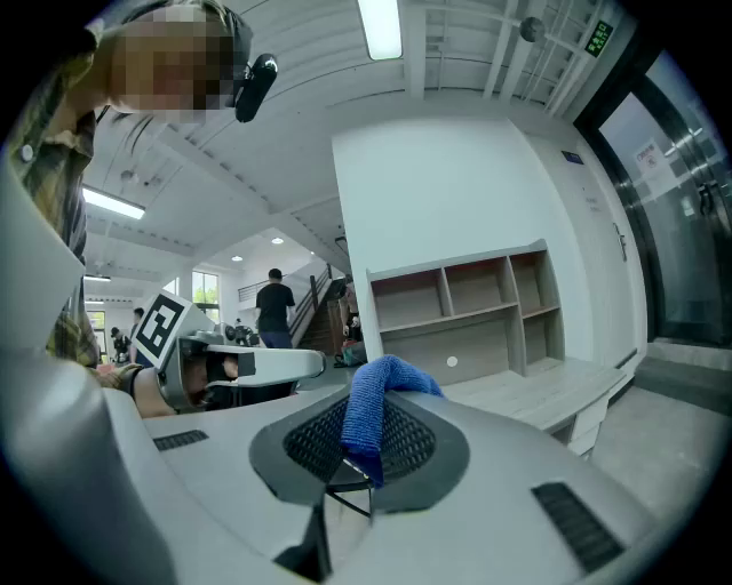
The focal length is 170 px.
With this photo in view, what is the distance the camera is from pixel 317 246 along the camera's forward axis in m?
3.371

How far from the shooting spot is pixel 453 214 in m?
0.806

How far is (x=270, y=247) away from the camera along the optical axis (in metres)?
3.824

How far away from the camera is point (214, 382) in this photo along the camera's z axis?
0.348ft

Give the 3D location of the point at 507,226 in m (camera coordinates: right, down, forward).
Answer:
(0.772, -0.377, 0.746)

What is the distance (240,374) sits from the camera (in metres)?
0.112

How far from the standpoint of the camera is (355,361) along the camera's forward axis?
2884 millimetres

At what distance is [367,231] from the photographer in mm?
876

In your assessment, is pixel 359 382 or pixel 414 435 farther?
pixel 359 382

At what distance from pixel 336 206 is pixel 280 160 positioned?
3.800ft

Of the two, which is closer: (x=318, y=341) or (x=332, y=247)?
(x=332, y=247)

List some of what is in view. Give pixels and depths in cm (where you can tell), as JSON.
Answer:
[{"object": "person", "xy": [275, 305]}, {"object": "green exit sign", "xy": [596, 38]}, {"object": "staircase", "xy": [316, 303], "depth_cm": 453.0}]

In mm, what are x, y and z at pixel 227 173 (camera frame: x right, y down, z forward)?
(-1517, -1347, 1337)

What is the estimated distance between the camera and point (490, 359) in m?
0.715

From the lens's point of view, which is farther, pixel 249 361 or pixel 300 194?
pixel 300 194

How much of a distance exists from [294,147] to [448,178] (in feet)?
5.213

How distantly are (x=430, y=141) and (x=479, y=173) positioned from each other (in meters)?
0.387

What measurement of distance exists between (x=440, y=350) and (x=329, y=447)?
31.97 inches
